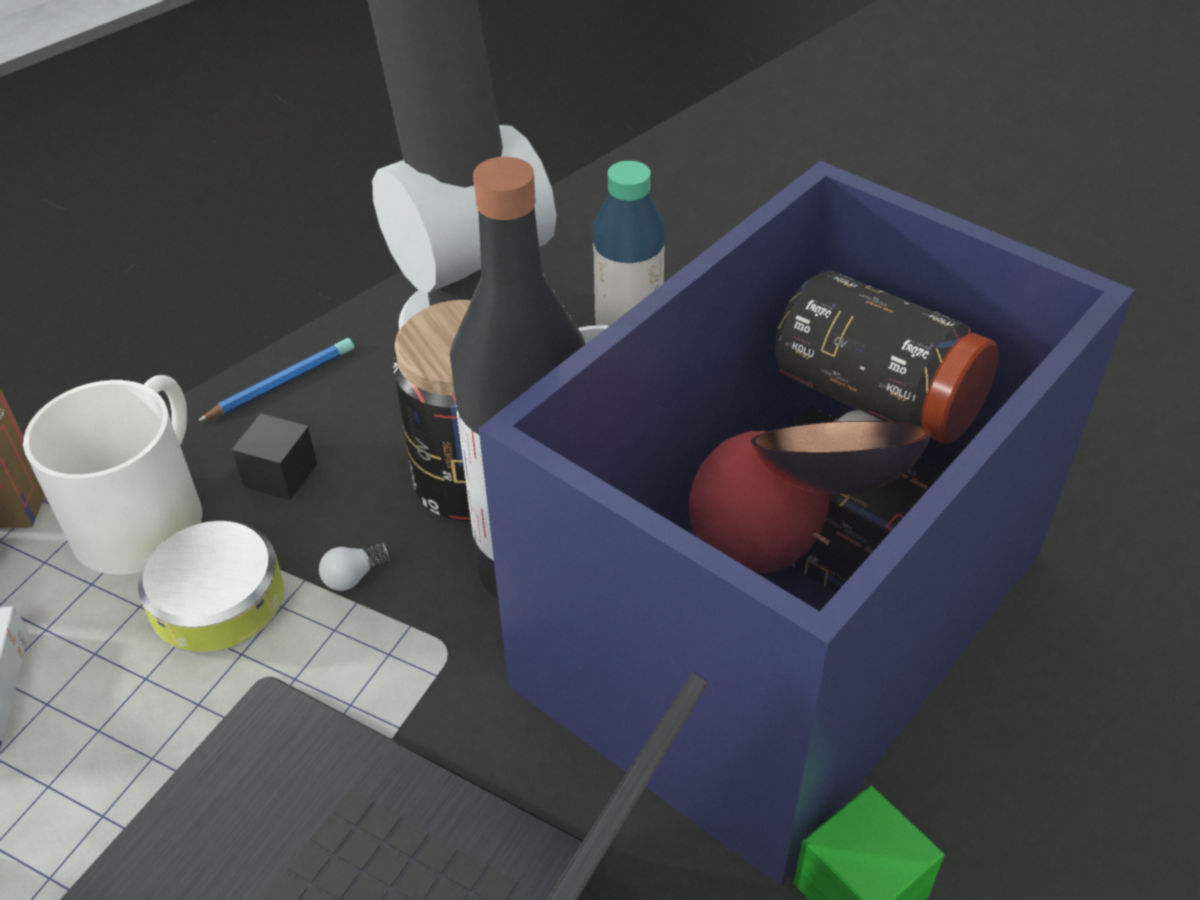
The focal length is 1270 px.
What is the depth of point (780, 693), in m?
0.571
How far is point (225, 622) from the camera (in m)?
0.774
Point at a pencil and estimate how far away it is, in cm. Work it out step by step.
Pixel: (280, 379)
Edges: (199, 420), (352, 342)
Apparent size = sqrt((352 - 199)^2 + (420 - 342)^2) = 172 px
Real size ≈ 13.0 cm
Depth = focal length * real size / apparent size = 1270 * 13.0 / 172 = 96.0 cm
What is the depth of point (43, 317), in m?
1.165
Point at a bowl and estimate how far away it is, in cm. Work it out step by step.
Pixel: (841, 464)
Edges: (758, 457), (918, 457)
Apparent size = 918 - 758 = 160 px
Real size ≈ 8.2 cm
Depth = focal length * real size / apparent size = 1270 * 8.2 / 160 = 65.1 cm
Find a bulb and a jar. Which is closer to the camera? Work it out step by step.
Bulb: at (350, 565), depth ≈ 81.0 cm
Jar: at (885, 355), depth ≈ 71.5 cm
Comparison: 71.5 < 81.0
Closer: jar
